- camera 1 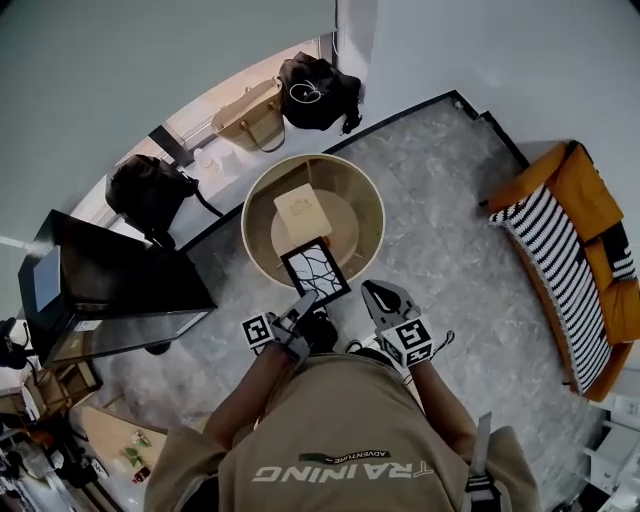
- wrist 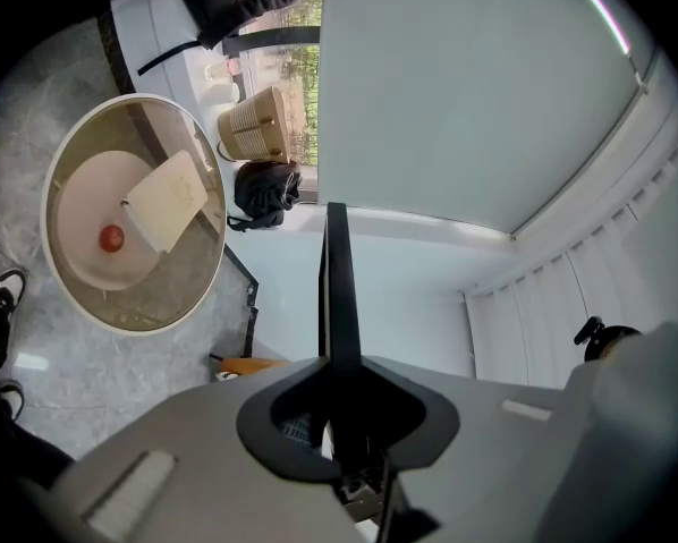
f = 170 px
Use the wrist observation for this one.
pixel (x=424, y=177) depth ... 82 cm.
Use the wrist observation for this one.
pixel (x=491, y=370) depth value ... 144 cm.
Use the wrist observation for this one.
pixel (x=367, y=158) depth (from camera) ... 75 cm.
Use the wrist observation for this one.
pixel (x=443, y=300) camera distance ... 192 cm.
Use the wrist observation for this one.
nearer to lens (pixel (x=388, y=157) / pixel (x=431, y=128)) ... Pixel (x=431, y=128).
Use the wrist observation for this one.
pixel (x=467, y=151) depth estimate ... 63 cm.
